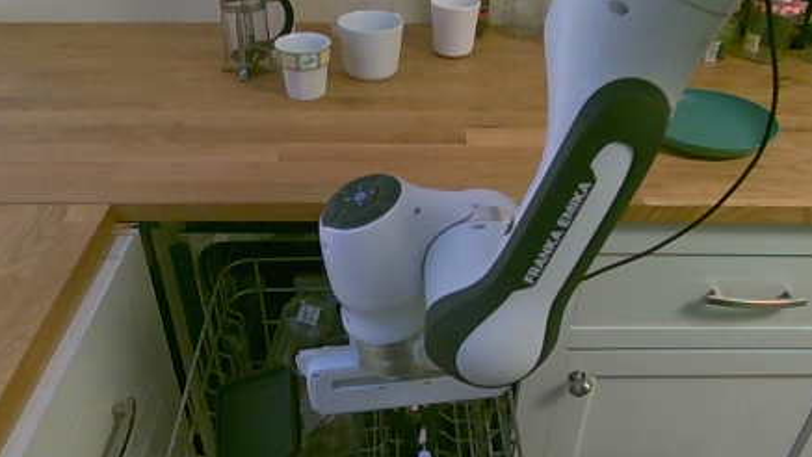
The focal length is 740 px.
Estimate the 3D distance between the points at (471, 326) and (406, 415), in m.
0.261
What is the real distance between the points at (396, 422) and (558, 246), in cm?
33.9
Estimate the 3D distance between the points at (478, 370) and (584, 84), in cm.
21.4
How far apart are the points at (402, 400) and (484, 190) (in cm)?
23.4
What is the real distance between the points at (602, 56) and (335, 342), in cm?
36.4
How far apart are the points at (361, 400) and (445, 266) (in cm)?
22.2
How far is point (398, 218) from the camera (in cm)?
57.9
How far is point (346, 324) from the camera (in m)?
0.657
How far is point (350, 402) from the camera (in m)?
0.741
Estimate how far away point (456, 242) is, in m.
0.582
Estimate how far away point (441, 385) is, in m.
0.719
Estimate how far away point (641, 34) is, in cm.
45.3
